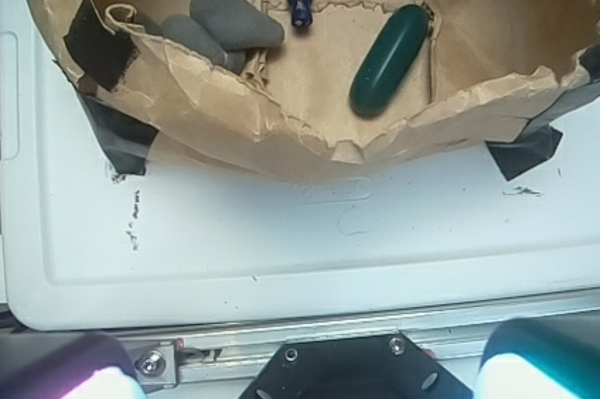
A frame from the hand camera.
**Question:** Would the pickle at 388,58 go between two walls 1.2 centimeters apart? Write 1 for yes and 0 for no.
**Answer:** 0

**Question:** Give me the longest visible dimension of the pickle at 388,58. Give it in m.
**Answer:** approximately 0.075 meters

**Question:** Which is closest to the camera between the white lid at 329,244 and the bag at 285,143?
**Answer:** the bag

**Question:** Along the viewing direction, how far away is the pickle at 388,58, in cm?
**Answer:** approximately 27.0 centimeters

